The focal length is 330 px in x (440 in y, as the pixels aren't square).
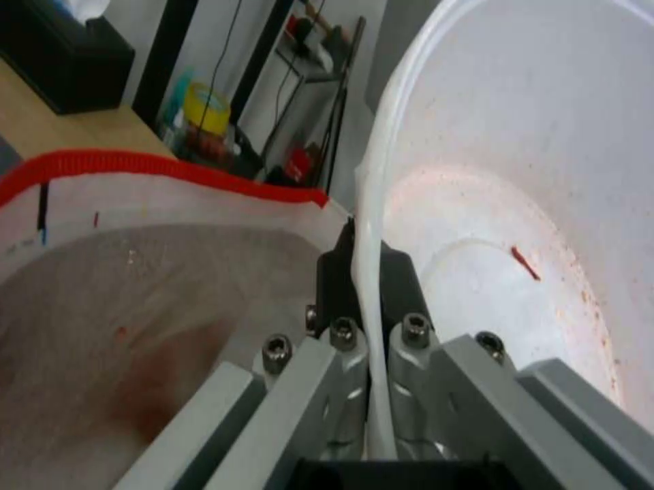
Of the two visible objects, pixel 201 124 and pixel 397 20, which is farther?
pixel 397 20

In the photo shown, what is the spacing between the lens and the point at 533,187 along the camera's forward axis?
212 mm

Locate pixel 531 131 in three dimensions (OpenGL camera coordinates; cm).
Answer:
(12.3, 5.1, -19.9)

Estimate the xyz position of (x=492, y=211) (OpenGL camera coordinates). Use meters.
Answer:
(0.105, 0.016, -0.210)

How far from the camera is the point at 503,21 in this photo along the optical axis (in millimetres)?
162

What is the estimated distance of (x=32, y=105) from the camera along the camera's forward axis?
50.1 centimetres

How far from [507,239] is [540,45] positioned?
8.4 cm

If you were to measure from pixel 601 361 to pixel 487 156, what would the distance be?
0.389 feet

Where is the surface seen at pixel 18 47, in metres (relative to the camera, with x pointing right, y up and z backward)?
(-0.461, 0.221, -0.493)

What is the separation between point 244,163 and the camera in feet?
3.768

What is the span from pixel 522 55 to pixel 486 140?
0.039 meters

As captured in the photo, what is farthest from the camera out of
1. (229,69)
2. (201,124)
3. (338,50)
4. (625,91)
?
(338,50)

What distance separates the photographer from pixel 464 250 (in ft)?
0.658

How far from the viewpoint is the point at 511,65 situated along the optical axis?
0.178 meters

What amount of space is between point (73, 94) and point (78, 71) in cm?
3.3

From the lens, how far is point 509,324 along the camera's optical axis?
196 mm

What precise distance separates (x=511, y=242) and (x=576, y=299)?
5.0 centimetres

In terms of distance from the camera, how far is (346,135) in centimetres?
282.1

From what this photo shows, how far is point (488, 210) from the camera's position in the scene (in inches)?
8.24

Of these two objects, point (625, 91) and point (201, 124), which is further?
point (201, 124)

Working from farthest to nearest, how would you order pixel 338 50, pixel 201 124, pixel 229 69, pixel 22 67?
pixel 338 50 > pixel 229 69 > pixel 201 124 > pixel 22 67

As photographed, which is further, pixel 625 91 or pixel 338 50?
pixel 338 50

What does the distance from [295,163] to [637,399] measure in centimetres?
253.7
